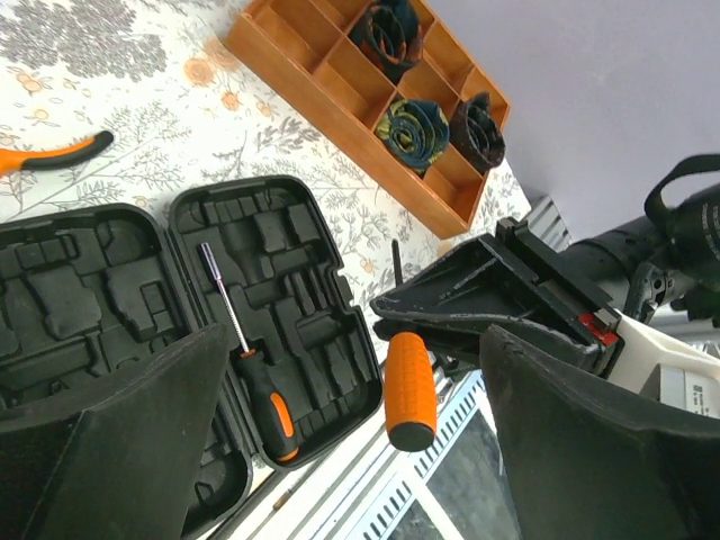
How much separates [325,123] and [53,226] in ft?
0.942

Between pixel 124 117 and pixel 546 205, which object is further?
pixel 546 205

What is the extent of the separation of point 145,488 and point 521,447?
89 millimetres

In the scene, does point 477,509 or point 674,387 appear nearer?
point 674,387

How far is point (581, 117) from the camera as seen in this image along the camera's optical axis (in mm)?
669

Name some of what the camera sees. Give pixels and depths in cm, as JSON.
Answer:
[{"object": "orange handle", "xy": [410, 389], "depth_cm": 21.0}, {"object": "black-and-orange screwdriver", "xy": [263, 393], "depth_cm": 36.8}]

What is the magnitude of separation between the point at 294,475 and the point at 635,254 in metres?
0.332

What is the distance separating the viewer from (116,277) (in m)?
0.325

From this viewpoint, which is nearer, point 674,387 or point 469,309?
point 674,387

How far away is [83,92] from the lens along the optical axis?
14.30 inches

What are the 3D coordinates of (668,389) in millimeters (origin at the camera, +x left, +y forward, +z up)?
(-136, 193, -51)

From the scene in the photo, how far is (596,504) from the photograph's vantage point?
0.077 meters

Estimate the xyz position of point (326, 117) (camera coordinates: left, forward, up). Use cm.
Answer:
(4.0, 48.0, 17.4)

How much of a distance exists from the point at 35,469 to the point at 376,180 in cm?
49.9

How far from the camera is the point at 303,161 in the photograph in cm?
48.0

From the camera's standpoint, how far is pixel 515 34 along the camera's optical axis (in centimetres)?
65.8

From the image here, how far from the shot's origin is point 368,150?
49.8 centimetres

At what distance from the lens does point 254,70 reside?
18.19 inches
